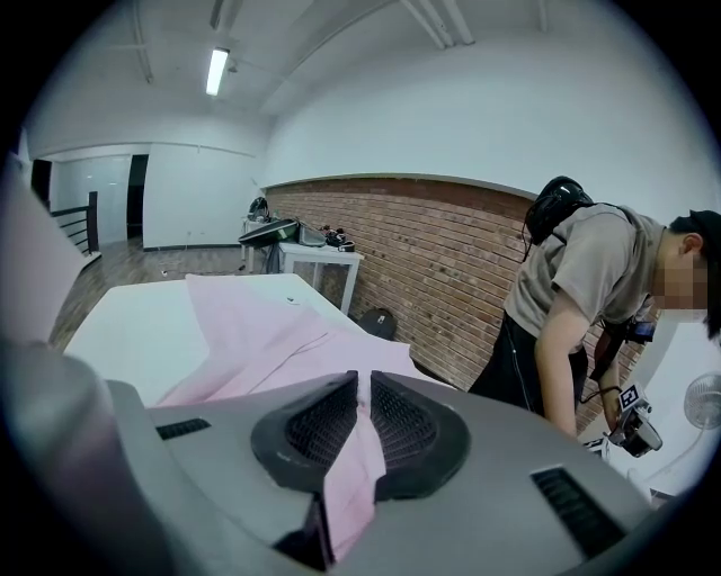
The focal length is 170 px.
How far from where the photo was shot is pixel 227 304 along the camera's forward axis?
12.06 inches

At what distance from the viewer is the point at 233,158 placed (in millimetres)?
2408

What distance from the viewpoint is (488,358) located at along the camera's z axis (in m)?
0.915

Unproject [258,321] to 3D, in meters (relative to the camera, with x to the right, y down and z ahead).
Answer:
(-0.199, 0.055, 0.289)

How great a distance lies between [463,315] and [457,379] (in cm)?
48.3

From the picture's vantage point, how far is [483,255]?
0.888 meters

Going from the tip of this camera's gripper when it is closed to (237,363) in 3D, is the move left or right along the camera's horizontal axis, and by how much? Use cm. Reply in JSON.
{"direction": "left", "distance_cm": 16.2}

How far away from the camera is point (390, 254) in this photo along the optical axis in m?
1.317

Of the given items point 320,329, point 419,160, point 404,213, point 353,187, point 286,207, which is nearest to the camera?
point 320,329

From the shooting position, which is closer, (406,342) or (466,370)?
(466,370)

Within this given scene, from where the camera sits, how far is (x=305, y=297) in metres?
0.434

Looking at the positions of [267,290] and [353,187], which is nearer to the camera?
[267,290]

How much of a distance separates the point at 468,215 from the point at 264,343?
1183 mm

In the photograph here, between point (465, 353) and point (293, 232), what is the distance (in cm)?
142.4

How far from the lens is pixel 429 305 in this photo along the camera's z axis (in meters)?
1.154

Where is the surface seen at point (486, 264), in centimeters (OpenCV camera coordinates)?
(72.7, -16.2, 88.5)

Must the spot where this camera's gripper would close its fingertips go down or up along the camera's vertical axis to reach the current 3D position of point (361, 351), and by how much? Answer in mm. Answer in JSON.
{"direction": "down", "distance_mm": 46}

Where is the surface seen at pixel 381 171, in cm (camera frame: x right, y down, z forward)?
(13.1, -91.6, 113.2)

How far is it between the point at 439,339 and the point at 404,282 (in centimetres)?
48.3

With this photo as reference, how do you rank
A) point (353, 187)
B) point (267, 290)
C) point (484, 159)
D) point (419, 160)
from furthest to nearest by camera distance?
point (353, 187) > point (419, 160) > point (484, 159) > point (267, 290)

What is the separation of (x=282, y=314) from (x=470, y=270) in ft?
3.440

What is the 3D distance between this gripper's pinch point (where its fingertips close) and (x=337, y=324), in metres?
0.240

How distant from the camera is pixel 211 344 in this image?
0.203 meters

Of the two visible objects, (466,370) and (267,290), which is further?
(466,370)

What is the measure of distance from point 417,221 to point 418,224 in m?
0.028

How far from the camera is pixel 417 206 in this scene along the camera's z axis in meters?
1.117

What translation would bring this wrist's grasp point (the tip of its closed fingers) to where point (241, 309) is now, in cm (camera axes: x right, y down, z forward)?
(-24.4, -1.6, 19.9)
